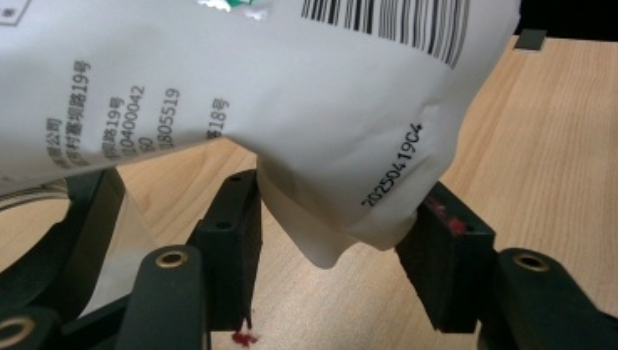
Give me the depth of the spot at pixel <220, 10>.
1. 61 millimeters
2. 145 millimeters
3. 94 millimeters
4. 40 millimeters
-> 1.
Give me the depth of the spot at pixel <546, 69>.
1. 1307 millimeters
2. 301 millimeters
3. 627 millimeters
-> 2.
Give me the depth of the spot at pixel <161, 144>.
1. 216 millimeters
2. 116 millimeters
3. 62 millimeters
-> 3.
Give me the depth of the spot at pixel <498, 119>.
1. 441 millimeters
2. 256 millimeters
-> 2.
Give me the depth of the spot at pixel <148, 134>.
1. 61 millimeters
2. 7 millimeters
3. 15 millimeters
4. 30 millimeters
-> 1.
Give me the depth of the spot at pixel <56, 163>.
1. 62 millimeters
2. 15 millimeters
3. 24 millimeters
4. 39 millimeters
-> 1.
